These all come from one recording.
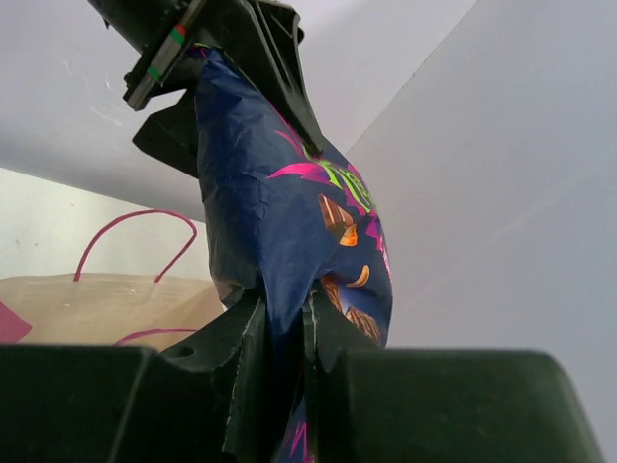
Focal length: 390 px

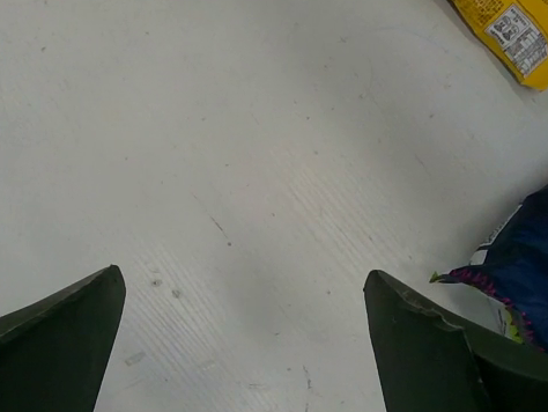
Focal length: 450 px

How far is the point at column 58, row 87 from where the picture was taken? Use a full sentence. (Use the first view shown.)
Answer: The z-distance from the camera to the point at column 58, row 87 is 63.8 centimeters.
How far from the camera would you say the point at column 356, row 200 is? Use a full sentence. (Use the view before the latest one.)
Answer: The point at column 356, row 200 is at a depth of 16.1 centimeters.
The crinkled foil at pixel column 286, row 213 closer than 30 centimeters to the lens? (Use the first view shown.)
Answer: Yes
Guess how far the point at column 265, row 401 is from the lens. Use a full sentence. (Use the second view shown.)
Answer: From the lens, the point at column 265, row 401 is about 29.3 centimeters away.
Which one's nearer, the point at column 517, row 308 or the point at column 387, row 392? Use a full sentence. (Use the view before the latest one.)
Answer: Of the point at column 517, row 308 and the point at column 387, row 392, the lower depth value goes to the point at column 387, row 392.
